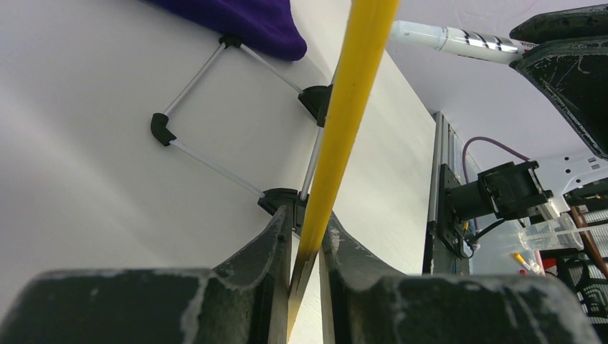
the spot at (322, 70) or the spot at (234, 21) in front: the spot at (234, 21)
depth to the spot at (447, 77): 731 millimeters
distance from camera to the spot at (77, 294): 32 millimeters
